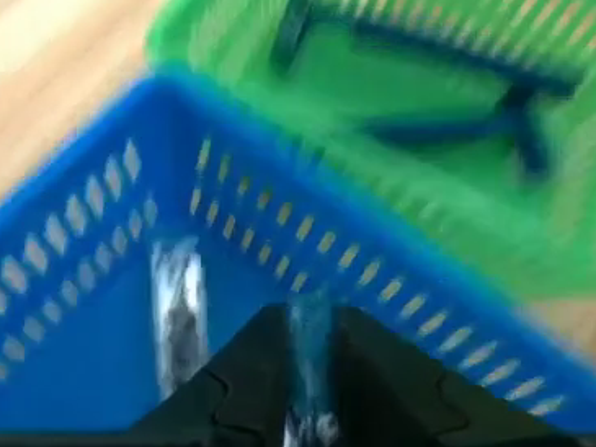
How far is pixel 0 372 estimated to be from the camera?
5.57 inches

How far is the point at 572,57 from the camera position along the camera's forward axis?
207mm

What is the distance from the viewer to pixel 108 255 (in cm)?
15.6

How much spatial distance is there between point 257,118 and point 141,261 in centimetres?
6.5

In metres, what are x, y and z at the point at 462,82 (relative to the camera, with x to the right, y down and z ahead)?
(0.067, -0.058, 0.223)

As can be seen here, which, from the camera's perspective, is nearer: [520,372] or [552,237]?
[520,372]

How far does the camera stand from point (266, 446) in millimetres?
65

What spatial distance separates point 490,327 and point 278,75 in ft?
0.413

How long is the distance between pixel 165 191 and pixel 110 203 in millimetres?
21

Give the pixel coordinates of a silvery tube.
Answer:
(312, 429)

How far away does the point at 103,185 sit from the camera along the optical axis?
5.40 inches

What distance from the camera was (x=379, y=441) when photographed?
75 millimetres

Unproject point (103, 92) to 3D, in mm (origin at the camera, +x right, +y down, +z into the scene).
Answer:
(-73, -50, 196)

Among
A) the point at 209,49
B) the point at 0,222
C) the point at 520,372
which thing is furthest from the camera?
the point at 209,49

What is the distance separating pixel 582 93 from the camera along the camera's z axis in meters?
0.214

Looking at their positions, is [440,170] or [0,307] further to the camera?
[440,170]

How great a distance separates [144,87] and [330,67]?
0.101 meters

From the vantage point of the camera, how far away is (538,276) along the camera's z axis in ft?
0.506
